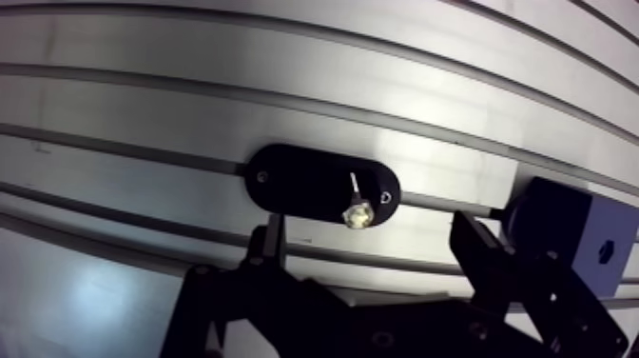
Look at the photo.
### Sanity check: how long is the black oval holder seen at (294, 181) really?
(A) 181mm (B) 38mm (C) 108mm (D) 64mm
C

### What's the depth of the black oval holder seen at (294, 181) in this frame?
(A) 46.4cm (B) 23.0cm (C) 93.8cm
B

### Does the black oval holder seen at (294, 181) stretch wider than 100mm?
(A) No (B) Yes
A

